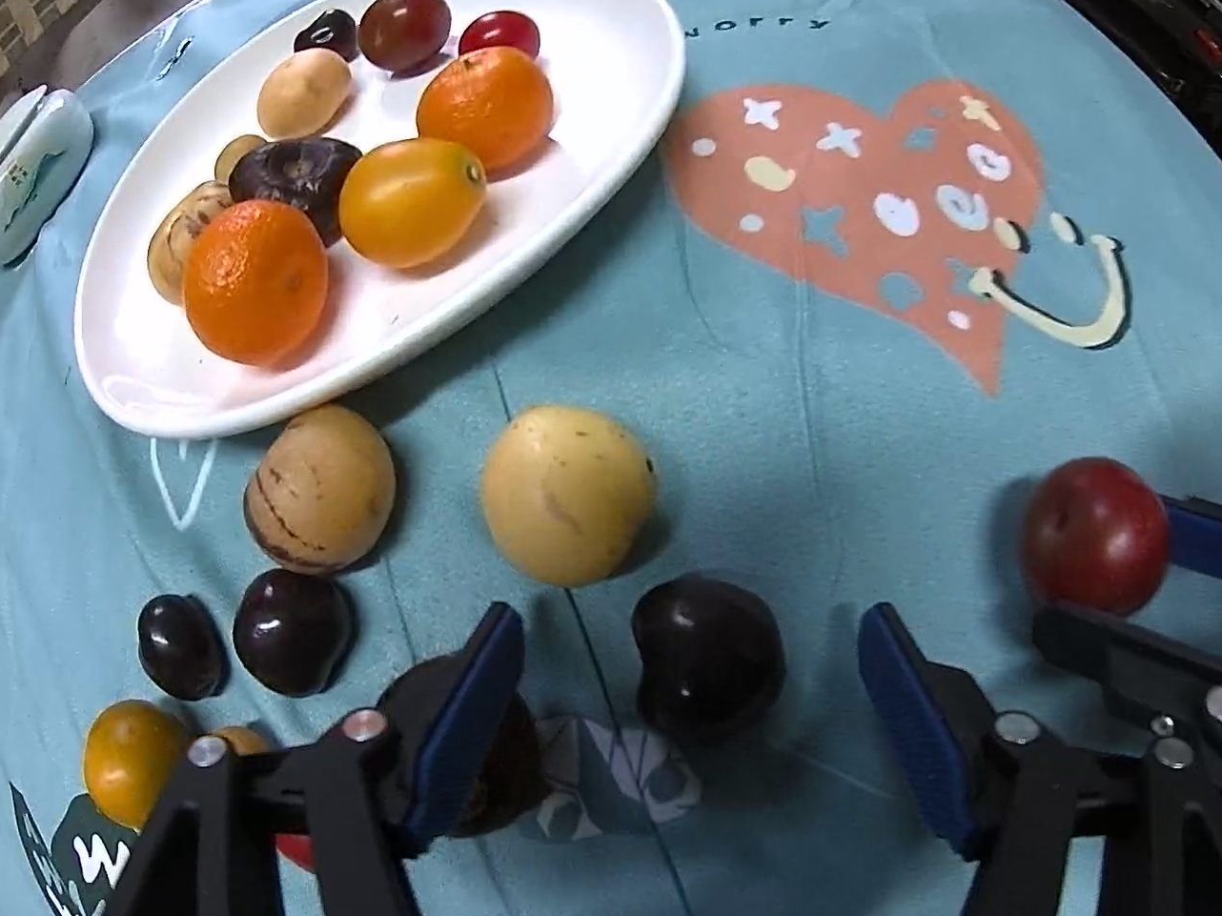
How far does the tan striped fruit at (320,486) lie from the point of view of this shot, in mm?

Approx. 106 millimetres.

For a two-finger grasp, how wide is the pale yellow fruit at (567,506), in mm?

Approx. 36 millimetres.

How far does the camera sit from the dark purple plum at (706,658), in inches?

Approx. 4.3 inches.

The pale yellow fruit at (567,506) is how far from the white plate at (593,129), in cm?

Approx. 13.3 centimetres.

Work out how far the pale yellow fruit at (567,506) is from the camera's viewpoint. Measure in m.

Approx. 0.109 metres.

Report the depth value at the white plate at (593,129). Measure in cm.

Approx. 17.0 centimetres.

